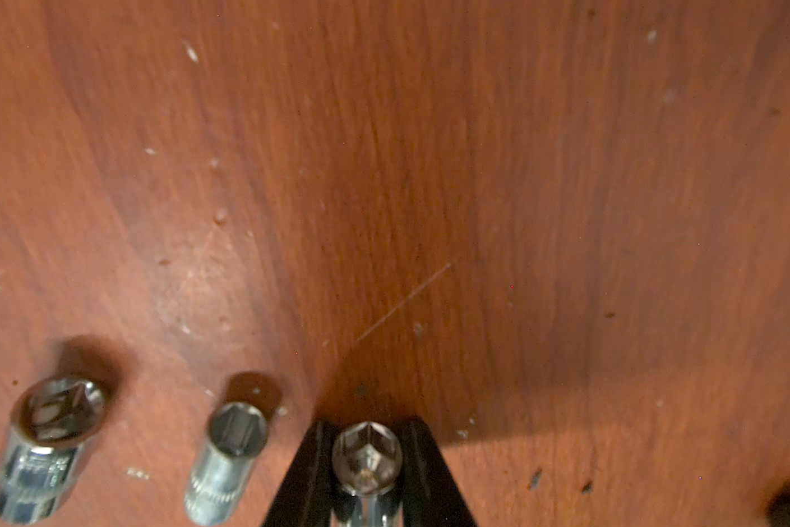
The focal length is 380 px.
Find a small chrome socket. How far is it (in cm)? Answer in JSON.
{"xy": [236, 432], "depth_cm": 8.2}
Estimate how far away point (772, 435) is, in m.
0.098
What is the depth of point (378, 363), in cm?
8.4
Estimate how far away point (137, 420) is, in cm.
9.1
